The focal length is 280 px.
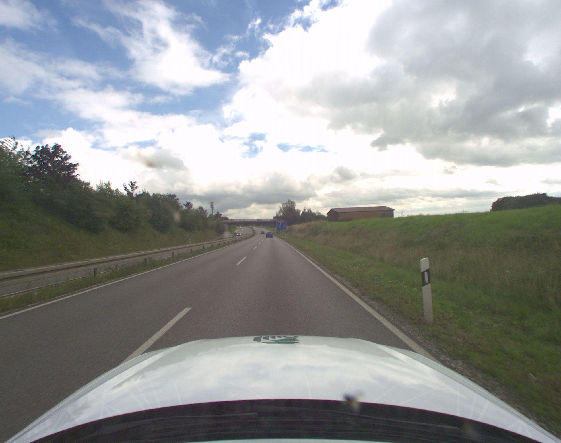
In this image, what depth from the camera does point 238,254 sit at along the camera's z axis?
1940 centimetres

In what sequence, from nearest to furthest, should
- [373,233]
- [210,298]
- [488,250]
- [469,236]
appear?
[210,298] → [488,250] → [469,236] → [373,233]

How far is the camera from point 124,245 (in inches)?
1472

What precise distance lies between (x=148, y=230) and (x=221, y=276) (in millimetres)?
47022

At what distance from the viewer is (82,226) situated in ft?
110

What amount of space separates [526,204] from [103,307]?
49.2 feet

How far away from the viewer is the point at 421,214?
768 inches

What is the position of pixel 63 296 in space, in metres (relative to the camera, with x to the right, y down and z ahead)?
(-5.56, 1.91, 6.90)

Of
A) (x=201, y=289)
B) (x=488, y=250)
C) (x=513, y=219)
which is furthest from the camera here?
(x=513, y=219)

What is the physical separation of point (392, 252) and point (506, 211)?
5.10 meters

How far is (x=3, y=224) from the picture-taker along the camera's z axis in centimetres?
2364

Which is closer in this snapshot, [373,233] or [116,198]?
[373,233]

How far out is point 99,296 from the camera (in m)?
6.86

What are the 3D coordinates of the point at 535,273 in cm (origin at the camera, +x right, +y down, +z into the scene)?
(601, 123, 676)

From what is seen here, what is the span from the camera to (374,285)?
7.56m

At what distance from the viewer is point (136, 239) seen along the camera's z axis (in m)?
42.8

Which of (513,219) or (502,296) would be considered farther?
(513,219)

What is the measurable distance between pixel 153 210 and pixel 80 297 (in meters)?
55.1

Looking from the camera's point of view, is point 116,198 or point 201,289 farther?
point 116,198

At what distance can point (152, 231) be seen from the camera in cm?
5229

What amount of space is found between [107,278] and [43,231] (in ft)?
78.3

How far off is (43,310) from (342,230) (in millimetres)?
27880

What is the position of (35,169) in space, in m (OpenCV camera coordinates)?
(-29.33, -6.10, 32.48)
